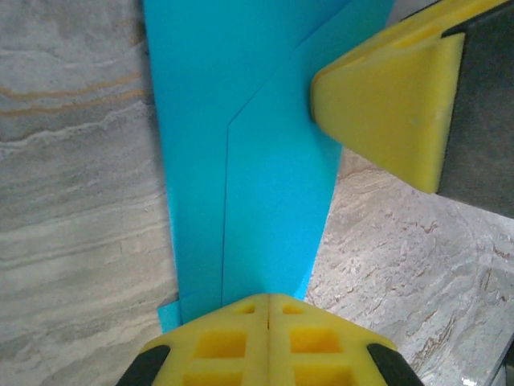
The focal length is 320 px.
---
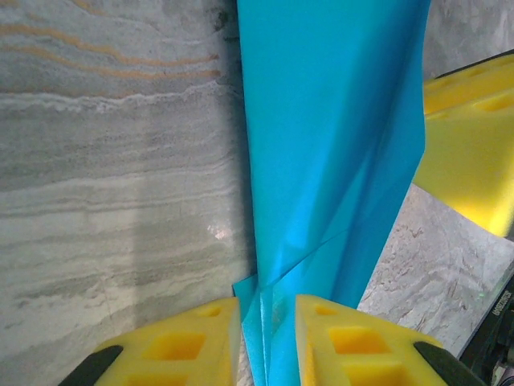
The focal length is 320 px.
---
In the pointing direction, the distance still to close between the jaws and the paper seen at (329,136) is 0.03 metres.
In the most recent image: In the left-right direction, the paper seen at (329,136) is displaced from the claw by 0.02 metres to the right.
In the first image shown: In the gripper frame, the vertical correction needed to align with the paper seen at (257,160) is 0.04 metres up.
